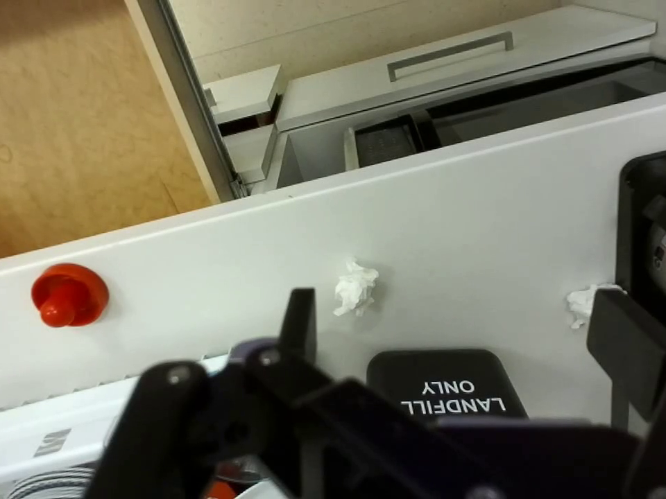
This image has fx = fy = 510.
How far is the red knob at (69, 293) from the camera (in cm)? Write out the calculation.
Physical size ≈ 6.8 cm
Opposite edges: (68, 263), (71, 325)
Apparent size = √((71 - 68)² + (325 - 263)²) = 62 px
Distance = focal length × physical size / apparent size = 510 × 6.8 / 62 = 55.9 cm
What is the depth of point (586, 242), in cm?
58.9
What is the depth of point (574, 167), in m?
0.544
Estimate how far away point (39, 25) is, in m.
0.592
